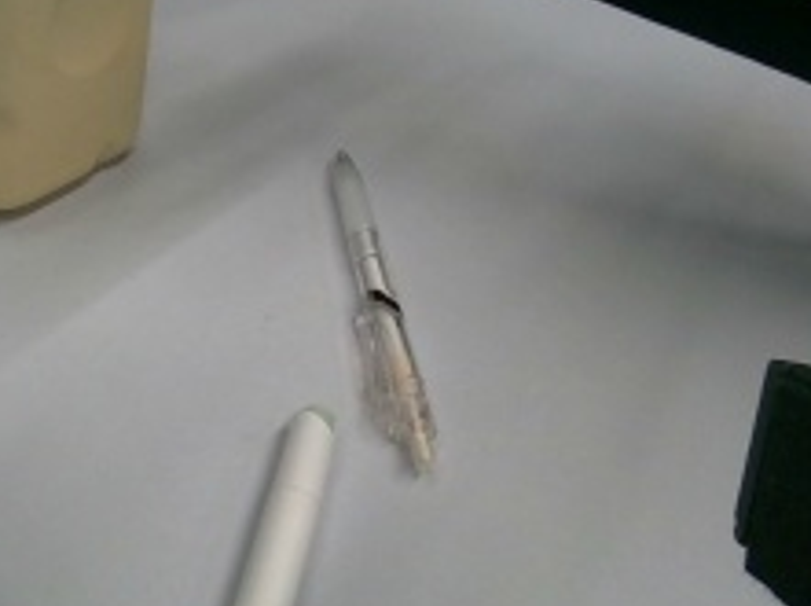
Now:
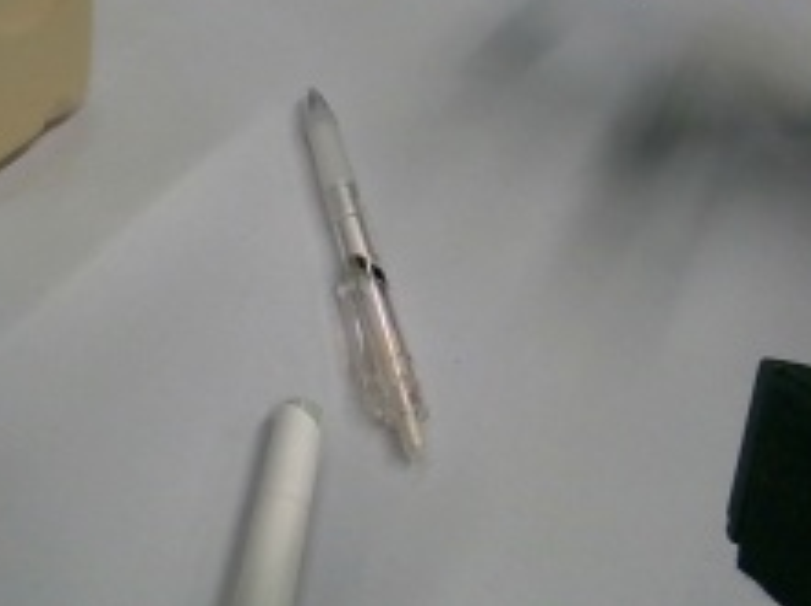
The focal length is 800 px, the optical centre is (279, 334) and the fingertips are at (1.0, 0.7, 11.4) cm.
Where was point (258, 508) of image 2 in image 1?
[270, 503]
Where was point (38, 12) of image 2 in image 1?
[99, 60]
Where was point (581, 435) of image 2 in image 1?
[588, 458]
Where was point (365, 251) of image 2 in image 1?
[383, 287]
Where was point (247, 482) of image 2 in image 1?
[261, 484]
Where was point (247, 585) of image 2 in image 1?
[254, 577]
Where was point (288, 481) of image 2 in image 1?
[301, 477]
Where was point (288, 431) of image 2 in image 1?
[303, 433]
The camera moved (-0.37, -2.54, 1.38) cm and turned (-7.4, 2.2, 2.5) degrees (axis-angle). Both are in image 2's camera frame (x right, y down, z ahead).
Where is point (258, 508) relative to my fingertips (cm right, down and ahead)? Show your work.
In image 1: (270, 503)
Lens distortion: small
Corrected for the turn = (270, 503) rotated by (7.4, -2.2, -2.5) degrees = (245, 398)
Parallax in y = 398 - 508 = -110 px
Pixels from centre = 398 - 334 = 64 px
Depth = (focal length × move down - pixels from centre × move ahead) / parallax = (800 × (-2.54) - 64 × 1.38) / (-110) = (-2032 - 88.32) / (-110) = -2120.32 / (-110) = 19.3 cm
Right of the camera = (x - centre x) × depth / focal length = (258 - 279) × 19.3 / 800 = -0.5 cm
Down from the camera = (y - centre y) × depth / focal length = (508 - 334) × 19.3 / 800 = 4.2 cm
Offset = (right, down, depth) - fingertips = (-0.5, 4.2, 19.3) - (1.0, 0.7, 11.4) = (-1.5, 3.5, 7.9) cm
Between the fingers? no
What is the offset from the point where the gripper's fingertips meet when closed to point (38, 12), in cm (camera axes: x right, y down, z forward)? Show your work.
In image 1: (99, 60)
Lens distortion: small
Corrected for the turn = (99, 60) rotated by (7.4, -2.2, -2.5) degrees = (41, -55)
Parallax in y = -55 - 12 = -67 px
Pixels from centre = -55 - 334 = -389 px
Depth = (focal length × move down - pixels from centre × move ahead) / parallax = (800 × (-2.54) - (-389) × 1.38) / (-67) = (-2032 - (-536.82)) / (-67) = -1495.18 / (-67) = 22.3 cm
Right of the camera = (x - centre x) × depth / focal length = (38 - 279) × 22.3 / 800 = -6.7 cm
Down from the camera = (y - centre y) × depth / focal length = (12 - 334) × 22.3 / 800 = -9.0 cm
Offset = (right, down, depth) - fingertips = (-6.7, -9.0, 22.3) - (1.0, 0.7, 11.4) = (-7.7, -9.7, 10.9) cm
Between the fingers? no
